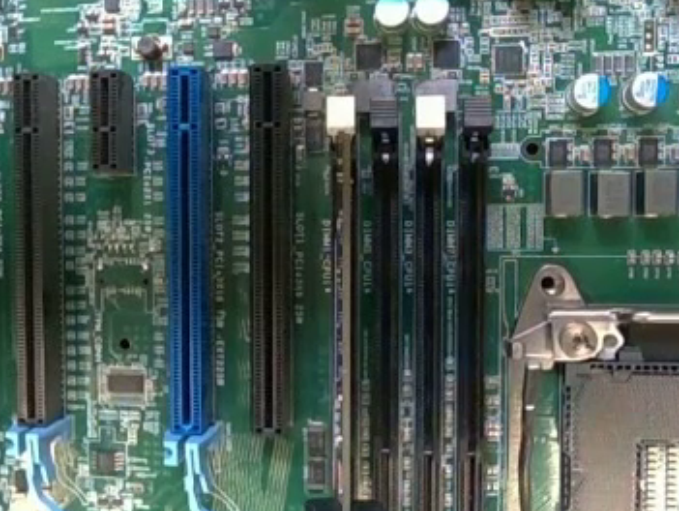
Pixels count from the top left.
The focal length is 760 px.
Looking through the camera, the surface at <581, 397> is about 18.8 centimeters away.
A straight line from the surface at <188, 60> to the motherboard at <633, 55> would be 10.9 centimeters long.
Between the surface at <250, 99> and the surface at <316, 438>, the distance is 8.6 centimeters.
